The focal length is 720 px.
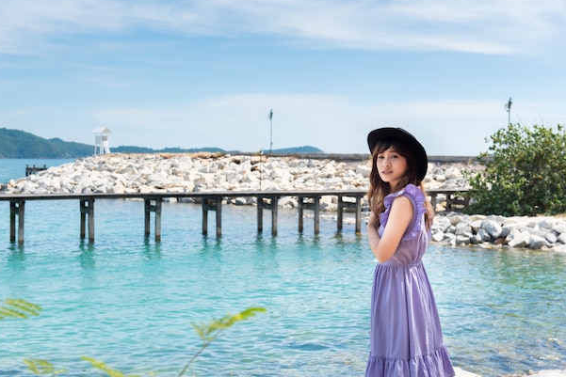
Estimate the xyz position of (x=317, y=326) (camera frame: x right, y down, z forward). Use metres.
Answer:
(0.49, 1.94, 10.05)

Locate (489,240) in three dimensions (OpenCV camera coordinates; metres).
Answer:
(5.56, 1.40, 19.31)

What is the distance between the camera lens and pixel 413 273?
11.9ft

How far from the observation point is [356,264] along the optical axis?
644 inches

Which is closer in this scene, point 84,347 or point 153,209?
point 84,347

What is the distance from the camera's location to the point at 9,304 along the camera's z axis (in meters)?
2.13

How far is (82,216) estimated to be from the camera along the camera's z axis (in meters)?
20.4

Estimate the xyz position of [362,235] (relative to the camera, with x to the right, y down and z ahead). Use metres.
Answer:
(2.42, 1.44, 21.94)

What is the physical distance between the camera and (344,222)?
25.8 meters

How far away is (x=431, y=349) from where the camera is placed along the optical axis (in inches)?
146

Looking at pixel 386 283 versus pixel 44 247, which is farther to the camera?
pixel 44 247

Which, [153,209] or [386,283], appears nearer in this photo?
[386,283]

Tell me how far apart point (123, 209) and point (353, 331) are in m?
26.5

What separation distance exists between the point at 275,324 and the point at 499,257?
8.70m

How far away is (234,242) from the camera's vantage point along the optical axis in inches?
814

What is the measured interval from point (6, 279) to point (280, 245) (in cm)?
764

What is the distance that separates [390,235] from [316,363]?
16.3 ft

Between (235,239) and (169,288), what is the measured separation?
7654 mm

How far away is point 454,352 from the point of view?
28.5 ft

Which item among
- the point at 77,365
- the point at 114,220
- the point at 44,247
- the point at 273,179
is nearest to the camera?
the point at 77,365

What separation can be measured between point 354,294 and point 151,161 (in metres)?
41.0

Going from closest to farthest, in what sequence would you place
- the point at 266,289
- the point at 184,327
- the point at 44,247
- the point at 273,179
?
the point at 184,327 → the point at 266,289 → the point at 44,247 → the point at 273,179

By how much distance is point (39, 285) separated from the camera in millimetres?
13971
